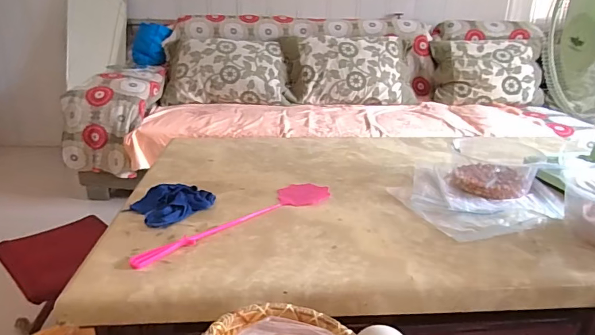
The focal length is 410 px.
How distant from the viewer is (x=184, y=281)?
0.698 m

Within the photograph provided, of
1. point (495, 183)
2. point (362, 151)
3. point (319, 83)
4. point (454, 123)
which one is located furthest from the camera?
point (319, 83)

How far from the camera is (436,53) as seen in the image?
2.618m

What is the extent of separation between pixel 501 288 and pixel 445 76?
2100 mm

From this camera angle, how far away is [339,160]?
1.272m

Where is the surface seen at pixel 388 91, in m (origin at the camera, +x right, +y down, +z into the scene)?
(0.550, -0.463, 2.483)

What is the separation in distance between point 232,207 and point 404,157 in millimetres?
638

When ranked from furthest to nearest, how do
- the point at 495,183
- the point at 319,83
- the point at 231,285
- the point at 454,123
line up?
1. the point at 319,83
2. the point at 454,123
3. the point at 495,183
4. the point at 231,285

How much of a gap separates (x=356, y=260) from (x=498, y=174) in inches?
23.53

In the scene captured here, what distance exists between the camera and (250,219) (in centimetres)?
89.5

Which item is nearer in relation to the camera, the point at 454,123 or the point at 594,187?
the point at 594,187

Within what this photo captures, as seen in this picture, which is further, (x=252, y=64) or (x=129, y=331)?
(x=252, y=64)

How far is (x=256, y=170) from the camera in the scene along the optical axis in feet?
3.835

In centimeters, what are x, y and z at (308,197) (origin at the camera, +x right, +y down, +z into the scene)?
(2.5, 7.2, 100.0)

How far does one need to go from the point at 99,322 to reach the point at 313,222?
0.440 meters

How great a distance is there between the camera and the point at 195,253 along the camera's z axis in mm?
771

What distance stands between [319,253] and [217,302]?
0.705 ft

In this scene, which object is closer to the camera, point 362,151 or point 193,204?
point 193,204

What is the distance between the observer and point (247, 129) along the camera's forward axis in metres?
1.939

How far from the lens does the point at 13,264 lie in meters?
1.065

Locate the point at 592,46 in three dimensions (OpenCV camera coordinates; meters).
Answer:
(0.761, -0.314, 1.054)

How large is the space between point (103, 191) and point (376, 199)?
153.4 cm

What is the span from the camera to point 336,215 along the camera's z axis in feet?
3.038
